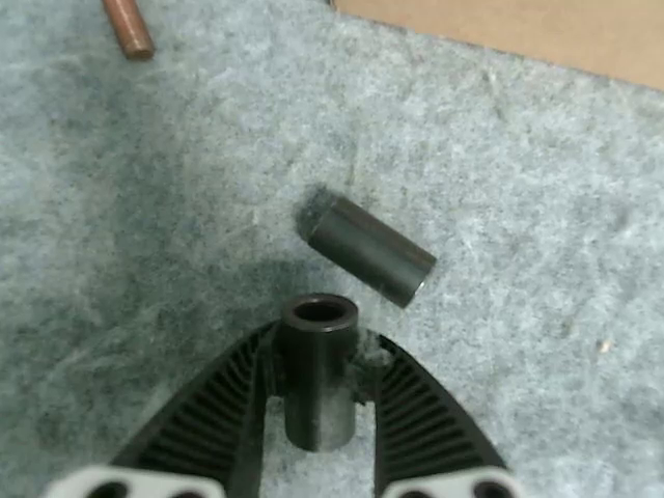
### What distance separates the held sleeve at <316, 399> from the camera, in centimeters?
10.6 cm.

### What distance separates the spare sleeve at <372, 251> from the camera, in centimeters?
12.5 cm.

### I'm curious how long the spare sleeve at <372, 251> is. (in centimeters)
3.3 cm.

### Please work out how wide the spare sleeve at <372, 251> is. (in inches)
0.6 in.

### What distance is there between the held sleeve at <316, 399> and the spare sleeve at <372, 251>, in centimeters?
4.1 cm.

